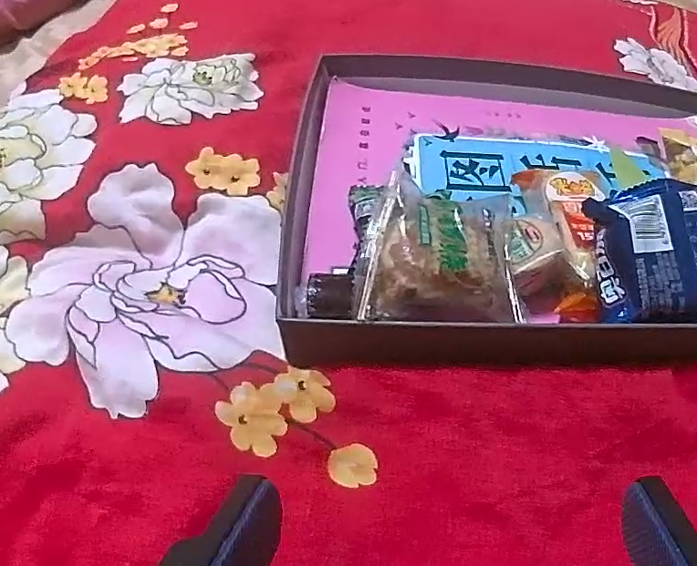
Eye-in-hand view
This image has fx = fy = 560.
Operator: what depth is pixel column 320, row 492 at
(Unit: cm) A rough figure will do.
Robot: ~20 centimetres
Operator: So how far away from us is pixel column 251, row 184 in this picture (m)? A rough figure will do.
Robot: ~0.30 metres
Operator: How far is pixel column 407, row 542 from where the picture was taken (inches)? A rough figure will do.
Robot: ~7 inches
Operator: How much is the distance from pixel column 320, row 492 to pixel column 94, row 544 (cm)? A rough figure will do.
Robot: ~9 centimetres
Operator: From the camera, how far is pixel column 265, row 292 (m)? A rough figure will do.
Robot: ~0.26 metres
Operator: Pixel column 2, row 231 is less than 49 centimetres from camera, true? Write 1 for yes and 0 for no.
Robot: 1
